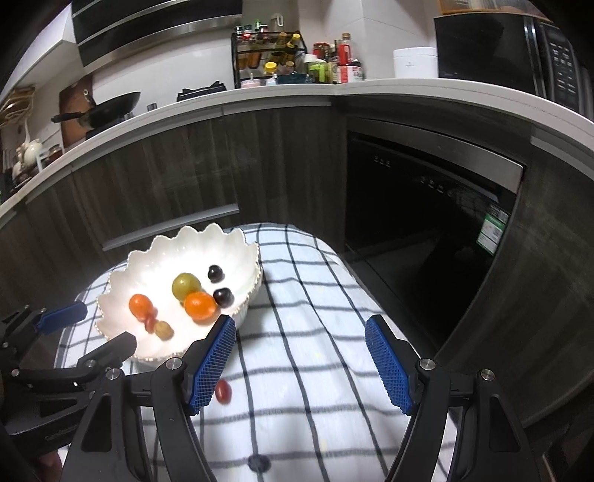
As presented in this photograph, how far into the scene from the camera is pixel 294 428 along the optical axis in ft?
0.610

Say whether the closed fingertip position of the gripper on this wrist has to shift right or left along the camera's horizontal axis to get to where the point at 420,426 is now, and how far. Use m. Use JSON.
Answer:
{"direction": "right", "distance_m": 0.034}

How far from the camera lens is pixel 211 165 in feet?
2.130

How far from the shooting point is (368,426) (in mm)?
168

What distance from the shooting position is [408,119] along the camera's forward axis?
41.5 cm

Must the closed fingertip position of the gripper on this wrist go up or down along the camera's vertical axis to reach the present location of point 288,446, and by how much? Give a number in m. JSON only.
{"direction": "down", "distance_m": 0.153}

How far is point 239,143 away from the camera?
0.638 meters

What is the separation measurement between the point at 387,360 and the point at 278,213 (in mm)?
778

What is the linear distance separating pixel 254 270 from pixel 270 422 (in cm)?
20.0

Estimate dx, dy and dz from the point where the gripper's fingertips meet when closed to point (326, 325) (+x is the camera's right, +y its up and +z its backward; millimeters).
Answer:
(33, -53, -156)

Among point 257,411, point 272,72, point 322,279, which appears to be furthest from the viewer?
point 272,72

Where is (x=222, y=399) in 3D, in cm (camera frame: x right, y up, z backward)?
(-8.5, -15.8, -20.7)

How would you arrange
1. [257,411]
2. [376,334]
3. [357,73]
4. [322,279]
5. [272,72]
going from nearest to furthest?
[376,334]
[257,411]
[322,279]
[357,73]
[272,72]

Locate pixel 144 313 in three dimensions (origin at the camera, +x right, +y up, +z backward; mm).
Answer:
(-238, -87, -284)

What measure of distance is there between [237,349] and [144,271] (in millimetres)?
245

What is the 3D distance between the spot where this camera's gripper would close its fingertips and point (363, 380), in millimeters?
150

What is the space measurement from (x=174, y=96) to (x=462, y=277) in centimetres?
139.3

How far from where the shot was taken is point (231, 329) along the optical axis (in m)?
0.112

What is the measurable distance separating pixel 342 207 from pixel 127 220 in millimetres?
816

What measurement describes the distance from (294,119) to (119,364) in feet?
2.468

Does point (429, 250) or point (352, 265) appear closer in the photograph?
point (429, 250)

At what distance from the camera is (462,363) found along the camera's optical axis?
41.1 centimetres

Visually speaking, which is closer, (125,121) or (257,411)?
(257,411)

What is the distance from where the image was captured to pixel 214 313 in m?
0.298

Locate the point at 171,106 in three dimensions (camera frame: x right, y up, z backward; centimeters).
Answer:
(-36.9, 43.2, -47.7)

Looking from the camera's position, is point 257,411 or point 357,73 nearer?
point 257,411

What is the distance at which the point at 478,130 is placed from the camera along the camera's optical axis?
0.848 feet
